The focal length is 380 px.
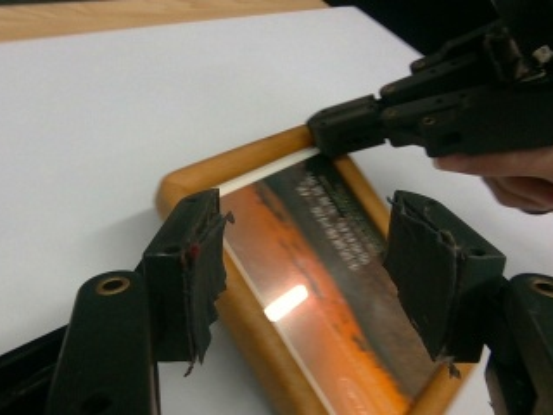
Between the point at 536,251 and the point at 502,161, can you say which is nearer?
the point at 502,161

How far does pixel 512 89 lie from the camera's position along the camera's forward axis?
0.16 meters

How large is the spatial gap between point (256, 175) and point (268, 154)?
0.048 feet

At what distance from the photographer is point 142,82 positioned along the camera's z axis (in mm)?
309

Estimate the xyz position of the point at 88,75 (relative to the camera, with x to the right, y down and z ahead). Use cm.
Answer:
(-15.0, -10.6, 29.7)

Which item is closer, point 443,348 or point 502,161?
point 443,348

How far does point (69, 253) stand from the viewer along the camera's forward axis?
0.660 ft

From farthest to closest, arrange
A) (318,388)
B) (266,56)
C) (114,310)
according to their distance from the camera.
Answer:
(266,56), (318,388), (114,310)

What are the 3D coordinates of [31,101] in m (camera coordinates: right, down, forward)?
(-0.174, -0.075, 0.262)

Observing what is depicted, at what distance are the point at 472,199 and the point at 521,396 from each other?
0.31 metres

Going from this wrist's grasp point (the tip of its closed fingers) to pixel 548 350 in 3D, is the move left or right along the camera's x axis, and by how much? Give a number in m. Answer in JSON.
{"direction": "right", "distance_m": 0.032}

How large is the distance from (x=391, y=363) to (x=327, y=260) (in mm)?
60

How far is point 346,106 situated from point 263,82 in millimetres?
172

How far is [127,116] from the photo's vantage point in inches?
10.99

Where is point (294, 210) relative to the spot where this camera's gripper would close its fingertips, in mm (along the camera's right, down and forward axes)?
(2, -6, 91)

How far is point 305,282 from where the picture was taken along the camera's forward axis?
0.19 metres

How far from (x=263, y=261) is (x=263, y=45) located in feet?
0.99

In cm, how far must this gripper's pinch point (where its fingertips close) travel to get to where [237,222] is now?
7.6

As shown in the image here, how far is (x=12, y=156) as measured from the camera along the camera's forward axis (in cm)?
22.9

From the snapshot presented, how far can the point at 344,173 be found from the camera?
0.23 m

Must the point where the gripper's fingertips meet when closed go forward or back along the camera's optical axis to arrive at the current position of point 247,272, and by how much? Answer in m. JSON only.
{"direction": "forward", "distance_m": 0.063}

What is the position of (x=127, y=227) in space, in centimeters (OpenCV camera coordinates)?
(-8.9, 1.2, 22.1)

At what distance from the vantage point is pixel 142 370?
2.01 inches

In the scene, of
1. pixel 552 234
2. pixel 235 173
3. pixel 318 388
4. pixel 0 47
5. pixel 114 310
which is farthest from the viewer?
pixel 552 234

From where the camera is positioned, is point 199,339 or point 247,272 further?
point 247,272

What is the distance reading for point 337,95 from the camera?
38.5 centimetres
